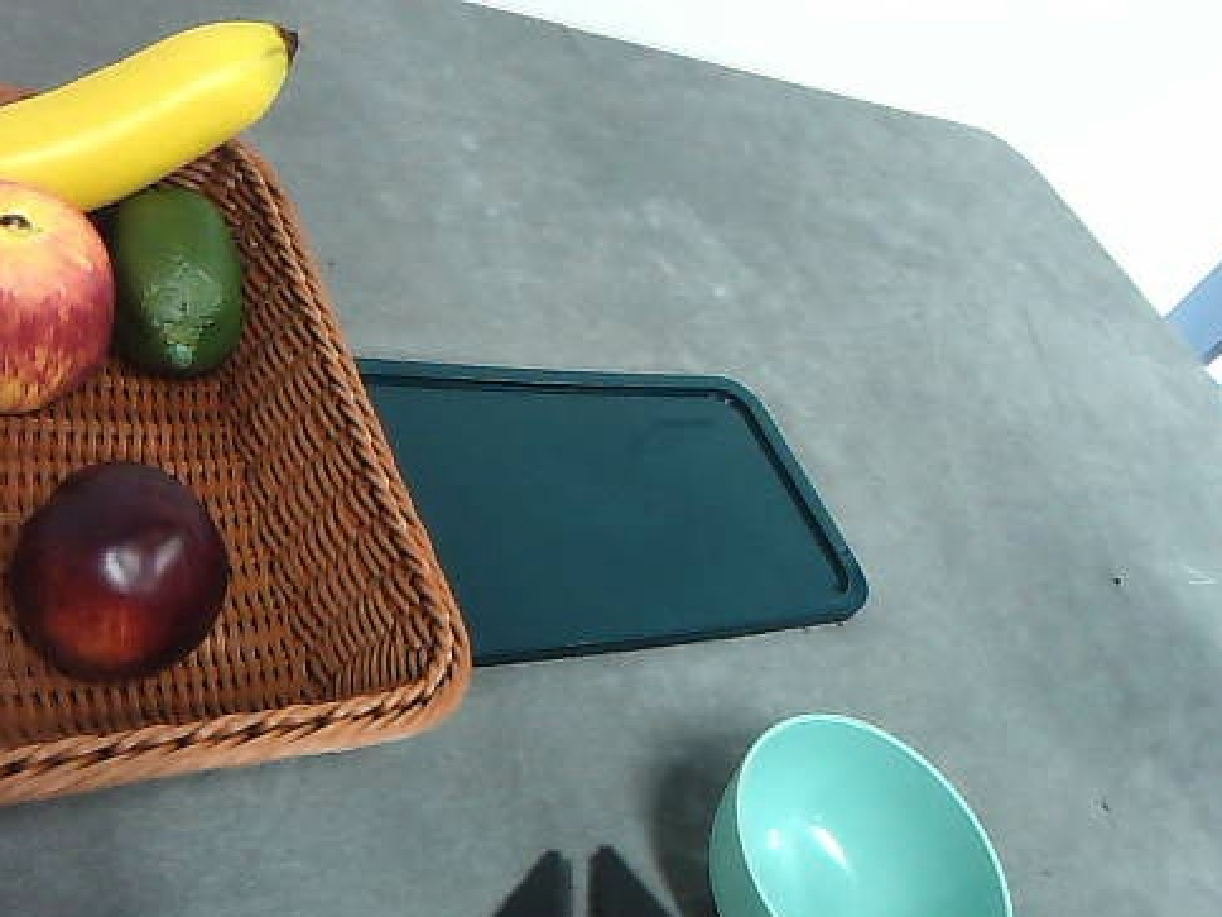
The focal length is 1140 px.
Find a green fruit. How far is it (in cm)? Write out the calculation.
Position in the image: (177, 271)
Opposite edges: (176, 188), (176, 375)
Apparent size = 375 - 188 = 187 px
Actual size ~ 7.3 cm
Depth = focal length * actual size / apparent size = 1140 * 7.3 / 187 = 44.5 cm
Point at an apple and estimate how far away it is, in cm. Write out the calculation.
Position in the image: (3, 276)
Opposite edges: (3, 183), (3, 413)
Apparent size = 413 - 183 = 230 px
Actual size ~ 7.6 cm
Depth = focal length * actual size / apparent size = 1140 * 7.6 / 230 = 37.7 cm
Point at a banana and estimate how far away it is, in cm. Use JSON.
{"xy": [89, 140], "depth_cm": 41.6}
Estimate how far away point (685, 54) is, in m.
0.909
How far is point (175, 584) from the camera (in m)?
0.343
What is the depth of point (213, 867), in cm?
36.3
